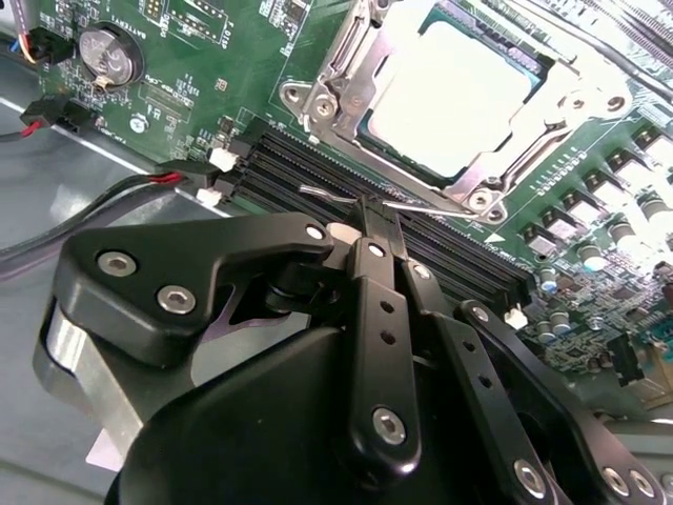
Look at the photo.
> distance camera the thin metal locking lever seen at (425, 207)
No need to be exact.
Approximately 17 centimeters.
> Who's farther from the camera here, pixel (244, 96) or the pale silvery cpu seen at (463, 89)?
Pixel (244, 96).
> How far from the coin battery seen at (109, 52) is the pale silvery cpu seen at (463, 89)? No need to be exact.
Approximately 13 centimeters.
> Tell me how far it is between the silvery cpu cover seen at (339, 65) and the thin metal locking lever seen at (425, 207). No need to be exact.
Approximately 7 centimeters.
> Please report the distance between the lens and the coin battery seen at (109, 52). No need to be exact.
Approximately 15 centimeters.
